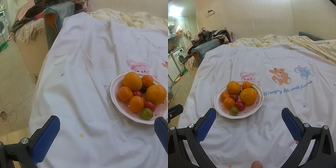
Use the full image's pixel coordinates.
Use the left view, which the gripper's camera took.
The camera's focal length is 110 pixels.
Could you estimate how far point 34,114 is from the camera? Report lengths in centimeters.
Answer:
I'd estimate 28.0 centimeters.
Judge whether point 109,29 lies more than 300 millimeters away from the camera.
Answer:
yes
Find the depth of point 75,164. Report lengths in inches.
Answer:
That's 6.9 inches.
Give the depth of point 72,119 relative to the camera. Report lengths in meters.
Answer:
About 0.245 meters from the camera.
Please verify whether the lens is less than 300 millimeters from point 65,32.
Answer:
no
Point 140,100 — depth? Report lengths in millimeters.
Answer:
It's about 254 millimeters away.
